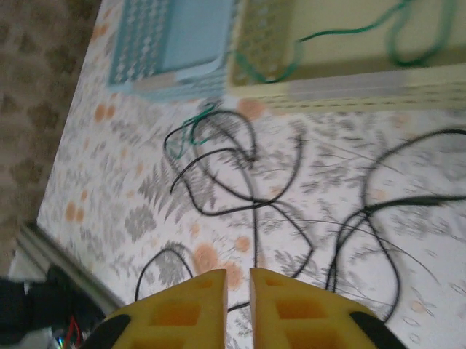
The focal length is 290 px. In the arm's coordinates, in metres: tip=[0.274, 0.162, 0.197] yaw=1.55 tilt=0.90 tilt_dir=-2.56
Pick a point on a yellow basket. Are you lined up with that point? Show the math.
Yellow basket: at (362, 87)
Spot straight below the gripper: (364, 261)
Offset right in the image ~ 0.032 m
Offset up in the image ~ 0.111 m
Image right, in the arm's axes = (cos(yaw), sin(yaw)) = (cos(1.55), sin(1.55)) = (0.021, 1.000)
Image up, in the arm's axes = (-sin(yaw), cos(yaw)) = (-1.000, 0.021)
Move = offset right * image right + offset up * image up = 0.032 * (0.021, 1.000) + 0.111 * (-1.000, 0.021) = (-0.110, 0.034) m
Goal = tip + move = (0.274, 0.162) + (-0.110, 0.034) = (0.164, 0.196) m
Length of the move = sqrt((-0.110)**2 + 0.034**2) = 0.115 m
Lined up (within 0.02 m)? 0.115 >= 0.02, so no
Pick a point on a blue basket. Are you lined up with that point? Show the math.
Blue basket: at (164, 62)
Spot straight below the gripper: (364, 261)
Offset right in the image ~ -0.256 m
Offset up in the image ~ 0.303 m
Image right, in the arm's axes = (cos(yaw), sin(yaw)) = (cos(1.55), sin(1.55)) = (0.021, 1.000)
Image up, in the arm's axes = (-sin(yaw), cos(yaw)) = (-1.000, 0.021)
Move = offset right * image right + offset up * image up = -0.256 * (0.021, 1.000) + 0.303 * (-1.000, 0.021) = (-0.308, -0.250) m
Goal = tip + move = (0.274, 0.162) + (-0.308, -0.250) = (-0.034, -0.088) m
Length of the move = sqrt((-0.308)**2 + (-0.250)**2) = 0.397 m
Lined up (within 0.02 m)? 0.397 >= 0.02, so no
